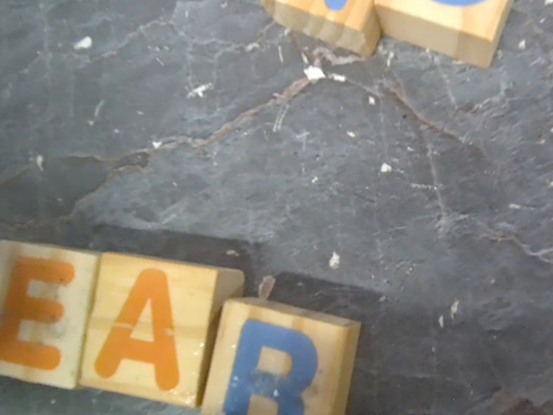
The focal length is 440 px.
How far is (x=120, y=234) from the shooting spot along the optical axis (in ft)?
0.43

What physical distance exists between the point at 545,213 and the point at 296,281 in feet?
0.20

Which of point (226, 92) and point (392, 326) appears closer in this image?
point (392, 326)

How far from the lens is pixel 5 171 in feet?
0.49

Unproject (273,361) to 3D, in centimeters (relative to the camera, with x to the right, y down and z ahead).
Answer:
(0.0, 3.0, 9.6)

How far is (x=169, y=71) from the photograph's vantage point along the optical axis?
0.14 metres

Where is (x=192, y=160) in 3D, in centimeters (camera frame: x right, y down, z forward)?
(-2.0, -1.1, 12.8)

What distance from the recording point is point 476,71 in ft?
0.34

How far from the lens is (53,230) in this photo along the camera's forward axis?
5.51 inches

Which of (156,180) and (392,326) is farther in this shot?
(156,180)

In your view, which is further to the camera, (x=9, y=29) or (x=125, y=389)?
(x=9, y=29)

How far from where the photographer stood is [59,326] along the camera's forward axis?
0.12 m

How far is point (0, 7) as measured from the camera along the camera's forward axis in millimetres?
162

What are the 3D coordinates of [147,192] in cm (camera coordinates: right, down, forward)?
(-3.2, -0.3, 13.2)

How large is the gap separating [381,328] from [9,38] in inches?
5.30

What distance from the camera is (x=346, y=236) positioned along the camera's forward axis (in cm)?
10.8

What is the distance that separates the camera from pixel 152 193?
13.1cm

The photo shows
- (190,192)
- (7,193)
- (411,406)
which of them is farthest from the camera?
(7,193)

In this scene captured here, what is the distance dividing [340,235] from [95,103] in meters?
0.08

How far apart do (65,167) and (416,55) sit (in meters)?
0.10

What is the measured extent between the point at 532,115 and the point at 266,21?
0.244ft

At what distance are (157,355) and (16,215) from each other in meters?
0.07

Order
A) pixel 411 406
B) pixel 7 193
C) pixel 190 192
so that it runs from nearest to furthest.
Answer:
pixel 411 406
pixel 190 192
pixel 7 193
